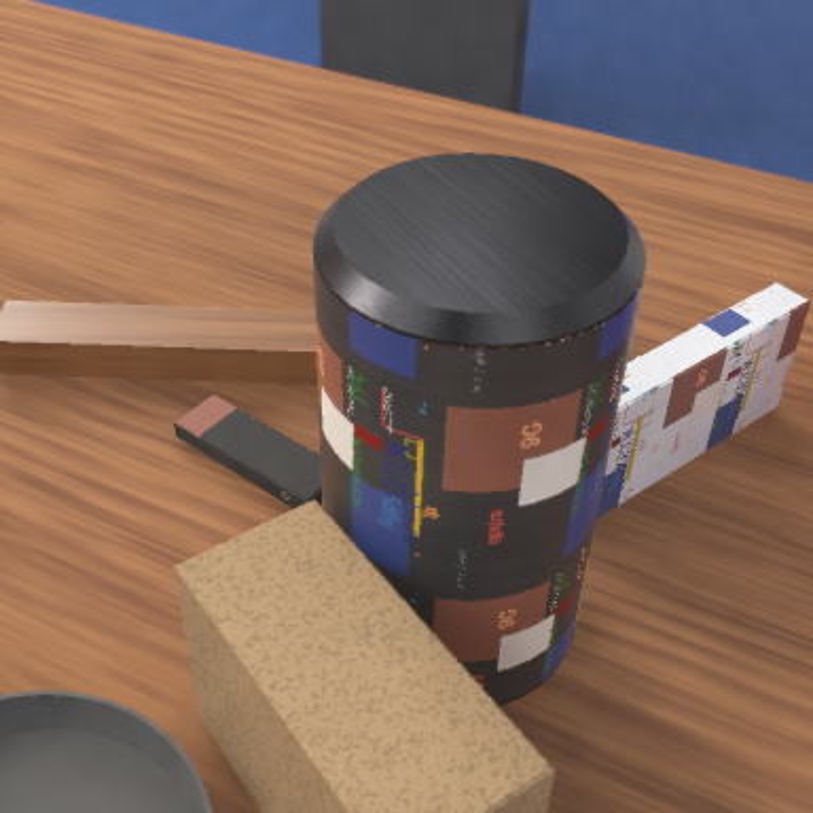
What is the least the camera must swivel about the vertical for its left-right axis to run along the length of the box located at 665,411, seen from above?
approx. 38°
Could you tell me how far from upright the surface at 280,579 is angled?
approx. 90°
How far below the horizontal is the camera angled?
approx. 41°
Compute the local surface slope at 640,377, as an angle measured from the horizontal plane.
approx. 0°
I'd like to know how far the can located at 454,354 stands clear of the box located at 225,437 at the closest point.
approx. 1.9 cm
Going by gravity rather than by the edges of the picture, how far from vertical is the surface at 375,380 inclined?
approx. 0°
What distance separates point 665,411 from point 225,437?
approx. 13.0 cm
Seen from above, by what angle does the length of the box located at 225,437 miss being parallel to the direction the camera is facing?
approx. 54°
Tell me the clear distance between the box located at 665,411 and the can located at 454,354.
approx. 1.6 cm
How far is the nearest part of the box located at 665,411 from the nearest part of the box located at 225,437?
approx. 6.0 cm
